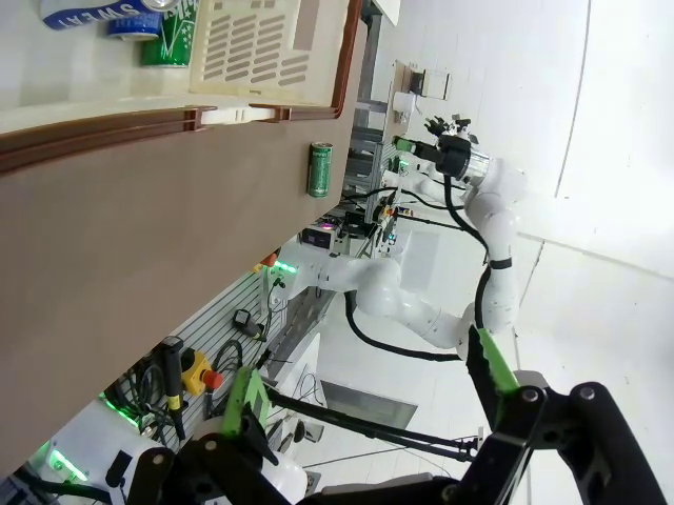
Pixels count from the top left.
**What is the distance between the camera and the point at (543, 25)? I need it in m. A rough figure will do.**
3.32 m

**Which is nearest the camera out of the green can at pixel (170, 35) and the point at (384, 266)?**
The green can at pixel (170, 35)

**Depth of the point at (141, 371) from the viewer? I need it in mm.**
627 mm

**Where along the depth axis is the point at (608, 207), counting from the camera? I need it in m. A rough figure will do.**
3.78 m

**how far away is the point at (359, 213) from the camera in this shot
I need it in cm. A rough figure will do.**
304 cm

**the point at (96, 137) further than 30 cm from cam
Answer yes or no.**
No

